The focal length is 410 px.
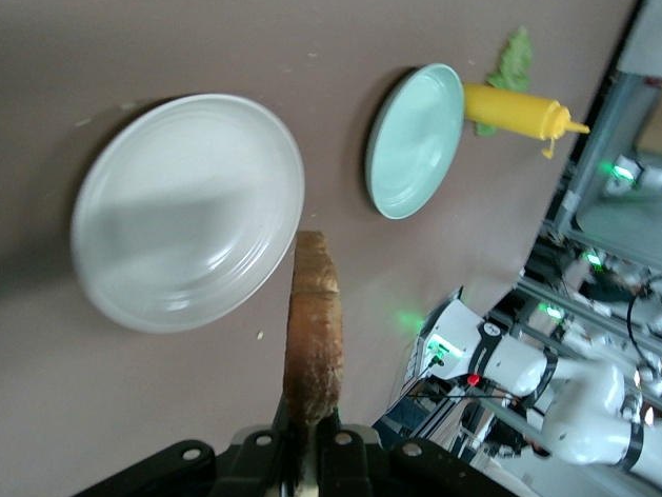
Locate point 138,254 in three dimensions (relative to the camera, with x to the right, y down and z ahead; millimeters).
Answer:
(-150, 5, 318)

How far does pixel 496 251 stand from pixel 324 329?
3.648ft

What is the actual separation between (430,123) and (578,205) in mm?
1795

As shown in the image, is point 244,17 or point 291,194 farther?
point 291,194

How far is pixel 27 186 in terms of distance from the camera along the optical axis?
9.91 inches

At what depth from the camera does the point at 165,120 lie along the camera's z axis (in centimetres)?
28.9

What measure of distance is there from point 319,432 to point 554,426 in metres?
0.834

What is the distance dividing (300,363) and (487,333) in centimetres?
89.1

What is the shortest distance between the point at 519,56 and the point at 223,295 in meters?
0.628

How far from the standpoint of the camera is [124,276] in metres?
0.314

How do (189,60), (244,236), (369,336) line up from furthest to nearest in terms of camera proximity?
1. (369,336)
2. (244,236)
3. (189,60)

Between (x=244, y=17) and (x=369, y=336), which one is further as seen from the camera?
(x=369, y=336)

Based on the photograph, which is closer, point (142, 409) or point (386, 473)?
point (386, 473)

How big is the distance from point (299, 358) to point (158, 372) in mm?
325

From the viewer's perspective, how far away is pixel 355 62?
16.29 inches

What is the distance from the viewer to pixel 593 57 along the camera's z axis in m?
1.039

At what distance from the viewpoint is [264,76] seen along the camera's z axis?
1.126ft

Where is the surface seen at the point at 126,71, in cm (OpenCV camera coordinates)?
(-13.2, -11.5, 26.5)

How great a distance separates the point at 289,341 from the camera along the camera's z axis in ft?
0.415

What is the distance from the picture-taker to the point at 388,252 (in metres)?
0.650

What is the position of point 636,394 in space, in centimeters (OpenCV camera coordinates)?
(69.3, 33.1, 90.5)

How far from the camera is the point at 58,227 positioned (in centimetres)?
27.5

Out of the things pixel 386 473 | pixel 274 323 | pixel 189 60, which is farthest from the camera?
pixel 274 323
